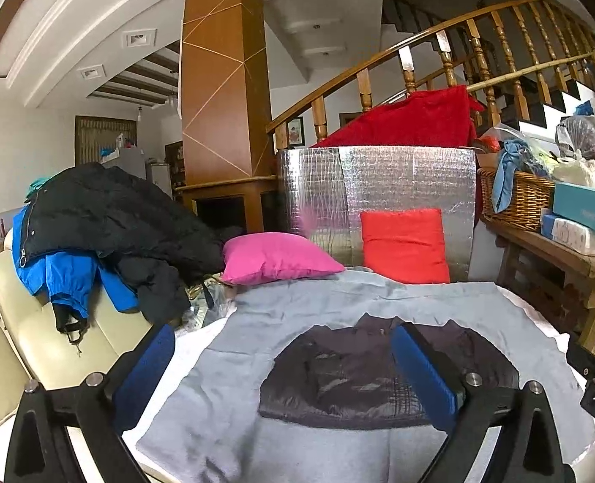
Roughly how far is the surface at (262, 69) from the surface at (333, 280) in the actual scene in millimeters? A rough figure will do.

1150 millimetres

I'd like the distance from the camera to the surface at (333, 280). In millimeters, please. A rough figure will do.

877 millimetres

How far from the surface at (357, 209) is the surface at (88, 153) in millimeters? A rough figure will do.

4121 millimetres

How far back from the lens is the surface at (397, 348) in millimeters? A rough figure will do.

107 millimetres

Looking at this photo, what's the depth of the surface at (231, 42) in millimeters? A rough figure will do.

939 millimetres

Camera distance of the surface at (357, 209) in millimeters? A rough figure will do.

1222 millimetres

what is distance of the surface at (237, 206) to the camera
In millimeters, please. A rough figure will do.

1142 millimetres

